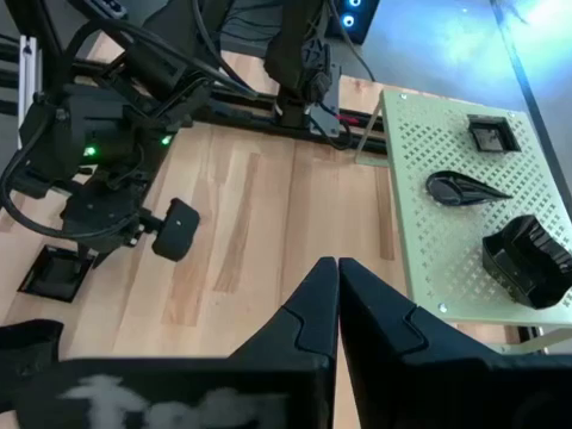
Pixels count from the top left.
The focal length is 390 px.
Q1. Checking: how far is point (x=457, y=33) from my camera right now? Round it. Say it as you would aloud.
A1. Two hundred fifty-four centimetres

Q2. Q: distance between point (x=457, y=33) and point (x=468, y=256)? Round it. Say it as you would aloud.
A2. Two hundred sixty-six centimetres

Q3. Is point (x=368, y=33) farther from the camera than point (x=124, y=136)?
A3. Yes

